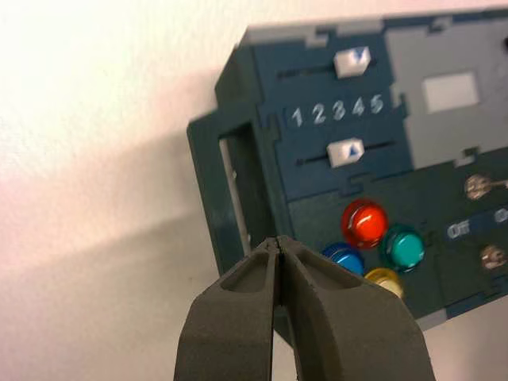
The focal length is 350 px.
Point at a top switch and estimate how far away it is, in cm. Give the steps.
Pixel: (352, 59)
Edge pixels: (335, 66), (371, 58)
Apparent size = √((371 - 335)² + (66 - 58)²) = 37 px
Real size ≈ 2.3 cm
Distance from the camera = focal length × real size / apparent size = 350 × 2.3 / 37 = 21.8 cm
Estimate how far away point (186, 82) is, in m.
0.290
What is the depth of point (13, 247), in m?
0.249
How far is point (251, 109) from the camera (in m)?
0.212
